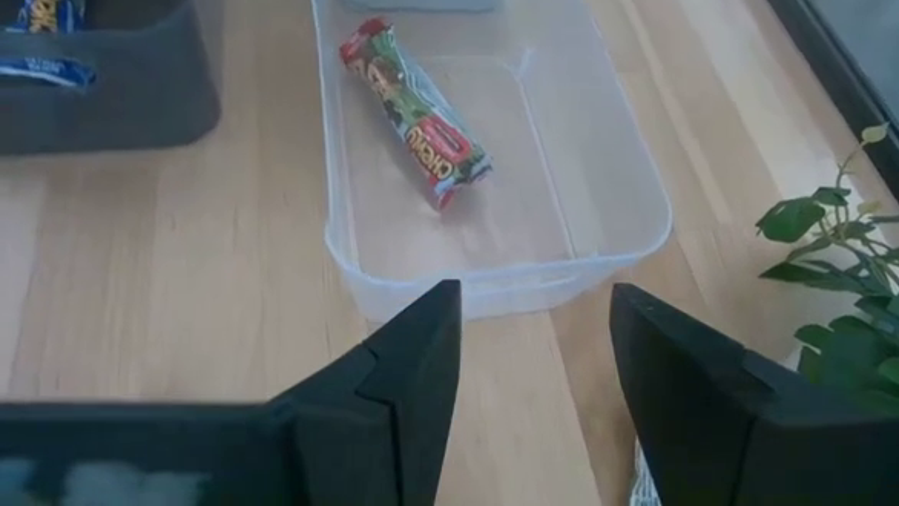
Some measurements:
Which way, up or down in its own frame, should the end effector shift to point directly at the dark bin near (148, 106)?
up
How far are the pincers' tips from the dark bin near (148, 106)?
220 millimeters
